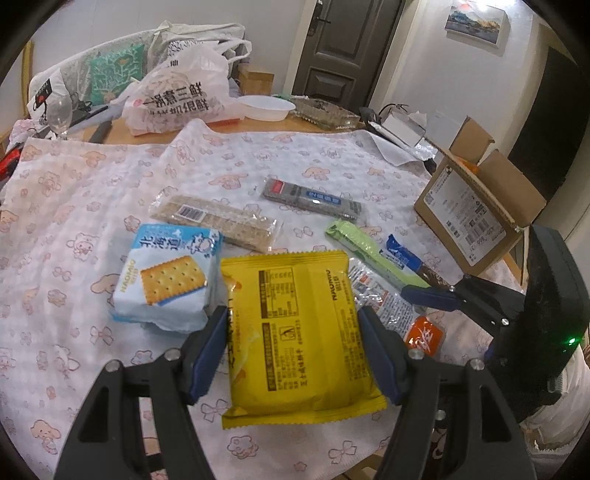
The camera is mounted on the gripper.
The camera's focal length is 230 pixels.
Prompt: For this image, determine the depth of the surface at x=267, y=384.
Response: 8.9 cm

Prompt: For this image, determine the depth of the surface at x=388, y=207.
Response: 31.7 cm

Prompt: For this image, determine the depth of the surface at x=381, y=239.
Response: 26.3 cm

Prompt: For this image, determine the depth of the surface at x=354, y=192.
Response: 32.0 cm

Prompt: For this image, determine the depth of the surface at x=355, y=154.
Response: 42.4 cm

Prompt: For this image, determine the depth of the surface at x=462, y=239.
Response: 25.4 cm

